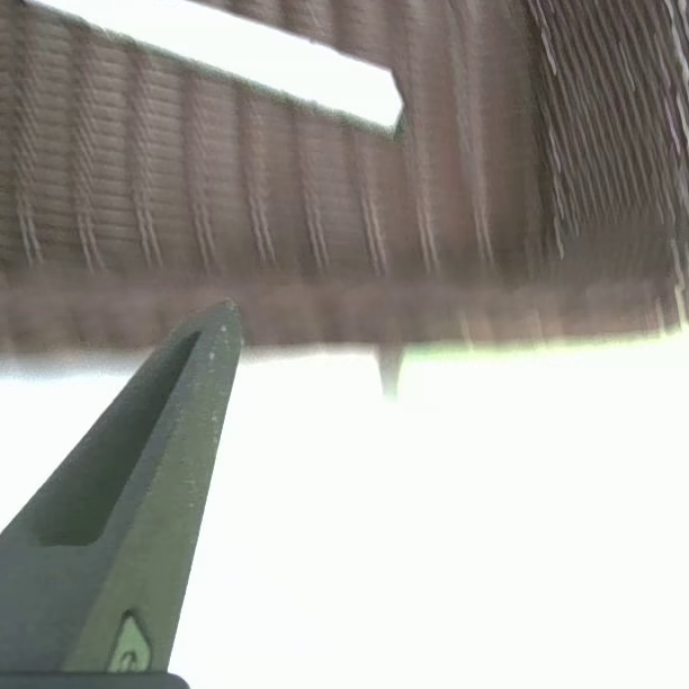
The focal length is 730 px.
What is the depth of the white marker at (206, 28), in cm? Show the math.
Actual span ≈ 2.6 cm
Opposite edges: (194, 66), (214, 8)
Apparent span = √((214 − 194)² + (66 − 8)²) = 61 px
Depth = focal length × actual span / apparent span = 730 × 2.6 / 61 = 31.1 cm
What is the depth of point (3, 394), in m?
0.275
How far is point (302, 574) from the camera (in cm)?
28.0
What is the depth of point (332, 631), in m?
0.278
